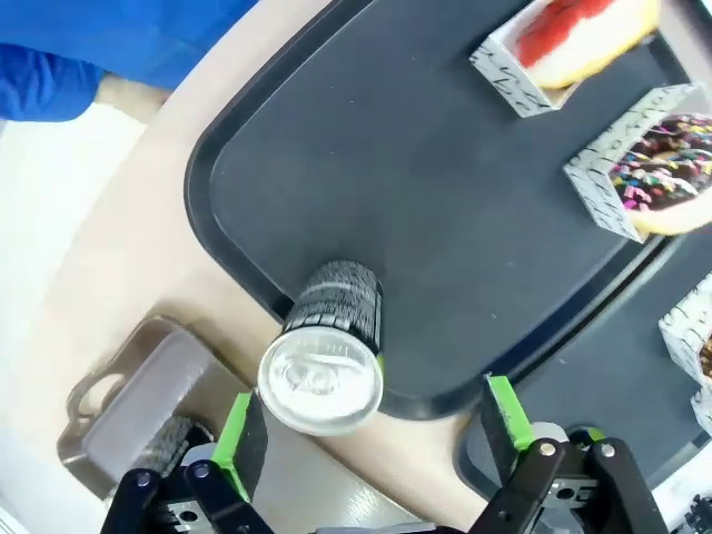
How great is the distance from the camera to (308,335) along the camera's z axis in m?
0.153

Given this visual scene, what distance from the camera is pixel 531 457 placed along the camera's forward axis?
0.085m

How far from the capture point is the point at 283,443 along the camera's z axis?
0.312 m

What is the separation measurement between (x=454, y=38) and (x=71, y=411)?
433 millimetres

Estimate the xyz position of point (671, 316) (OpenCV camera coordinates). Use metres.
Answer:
(0.257, 0.036, 0.256)

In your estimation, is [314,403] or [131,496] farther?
[314,403]

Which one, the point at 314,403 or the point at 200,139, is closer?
the point at 314,403

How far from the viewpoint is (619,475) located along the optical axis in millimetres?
72

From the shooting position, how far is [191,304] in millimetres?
281

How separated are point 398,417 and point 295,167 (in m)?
0.192

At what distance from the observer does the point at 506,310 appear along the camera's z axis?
266mm

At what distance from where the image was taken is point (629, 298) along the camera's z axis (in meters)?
0.258

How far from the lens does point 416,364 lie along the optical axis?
0.925 feet

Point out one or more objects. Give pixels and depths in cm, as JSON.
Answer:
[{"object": "can", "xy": [324, 363], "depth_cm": 15.5}]

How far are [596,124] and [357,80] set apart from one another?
0.159 meters

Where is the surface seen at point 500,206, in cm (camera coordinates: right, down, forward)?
(9.2, -4.2, 24.4)

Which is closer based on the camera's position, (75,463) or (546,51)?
(546,51)

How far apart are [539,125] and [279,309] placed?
209mm
